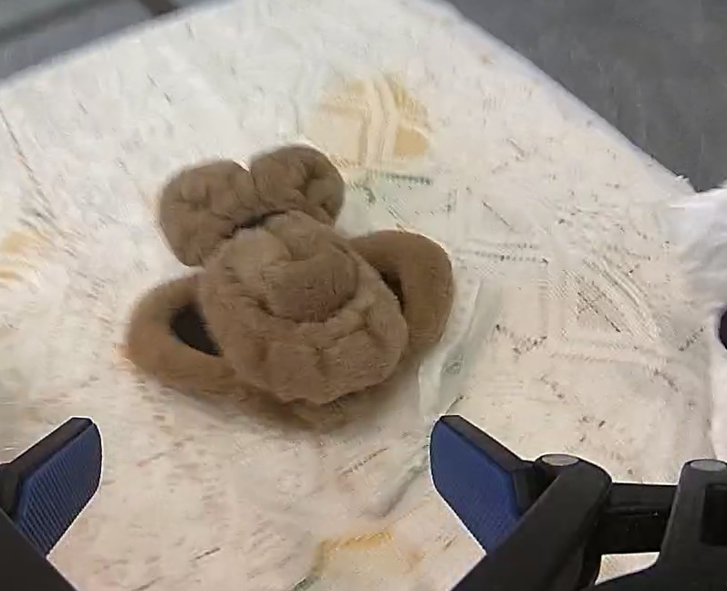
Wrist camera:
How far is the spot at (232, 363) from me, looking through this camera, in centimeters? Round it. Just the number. 25
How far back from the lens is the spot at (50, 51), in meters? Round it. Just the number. 1.15
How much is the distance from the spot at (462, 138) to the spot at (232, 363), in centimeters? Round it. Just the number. 20
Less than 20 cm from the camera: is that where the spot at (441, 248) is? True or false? false
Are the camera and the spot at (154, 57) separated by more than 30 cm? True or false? true
